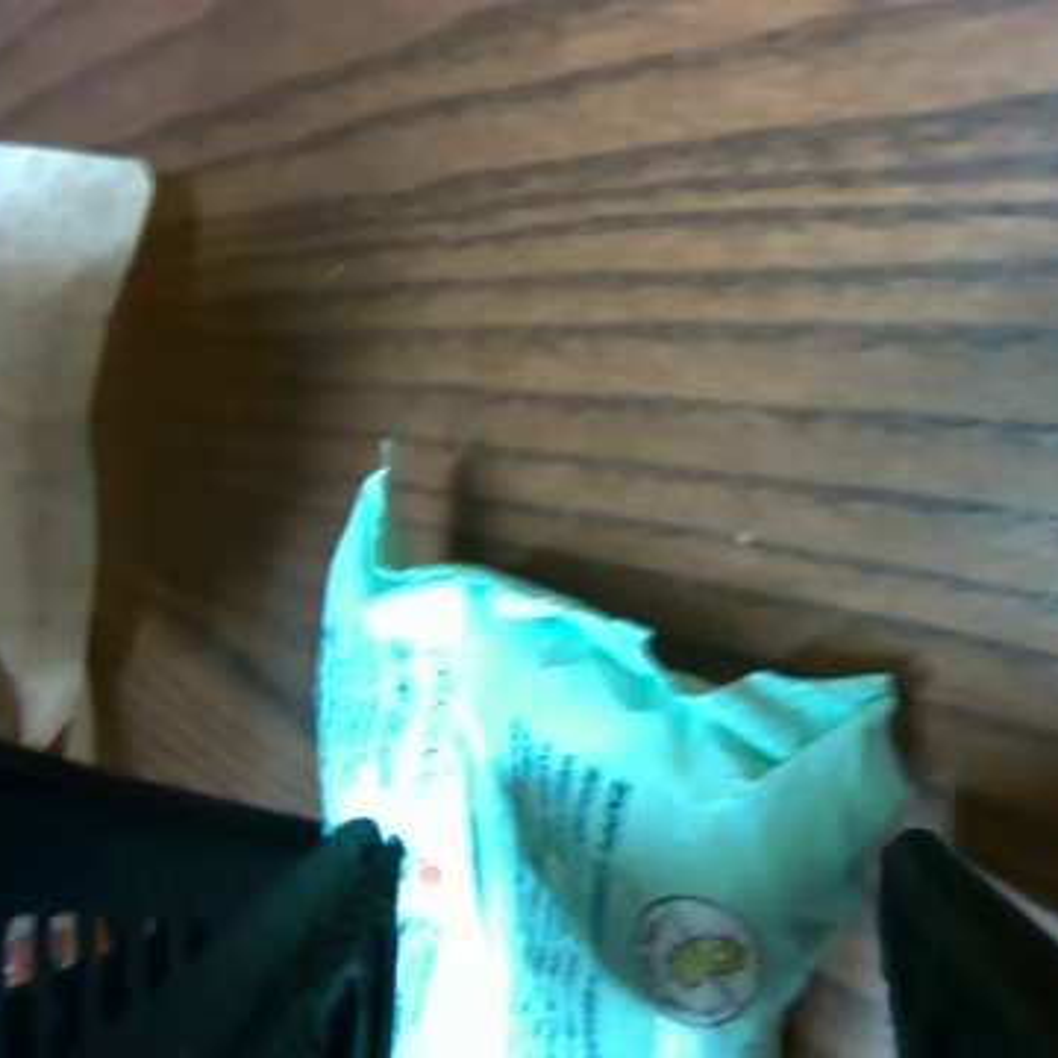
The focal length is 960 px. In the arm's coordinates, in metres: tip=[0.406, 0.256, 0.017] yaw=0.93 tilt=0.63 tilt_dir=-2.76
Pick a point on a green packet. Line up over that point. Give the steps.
Green packet: pixel (636, 812)
Spot straight below the gripper: (663, 874)
Gap right in the image: about -0.001 m
Gap up in the image: about 0.008 m
Image right, in the arm's axes = (cos(yaw), sin(yaw)) = (cos(0.93), sin(0.93)) = (0.598, 0.802)
Image up, in the arm's axes = (-sin(yaw), cos(yaw)) = (-0.802, 0.598)
Move = gap right * image right + gap up * image up = -0.001 * (0.598, 0.802) + 0.008 * (-0.802, 0.598) = (-0.007, 0.004) m
Target = tip + move = (0.406, 0.256) + (-0.007, 0.004) = (0.399, 0.260) m
Length of the move = sqrt((-0.007)^2 + 0.004^2) = 0.008 m
Lined up already (within 0.02 m)? 0.008 < 0.02, so yes
